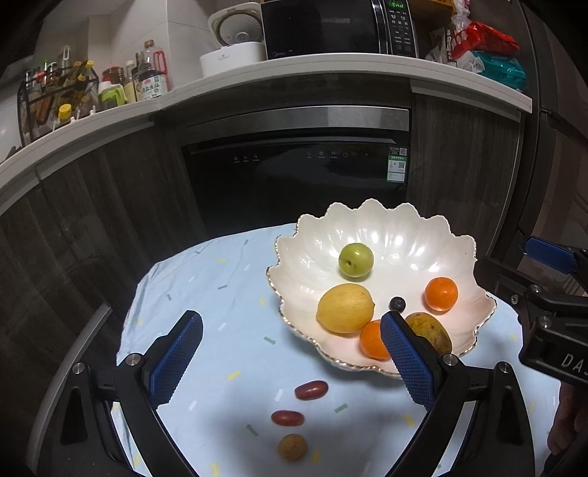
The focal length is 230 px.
> Find the distance between the spot at pixel (355, 366) and the camera. Give it in cm.
15.5 centimetres.
> What's the distance between the spot at pixel (333, 323) and the spot at pixel (406, 113), in cm?
43.6 centimetres.
> distance from camera to the spot at pixel (333, 323), in cm?
22.0 centimetres.
> What's the depth of the spot at pixel (331, 279) in this frame, in cm?
31.3 centimetres.
> depth from camera for the spot at pixel (254, 189)
Give it in cm.
57.8 centimetres.
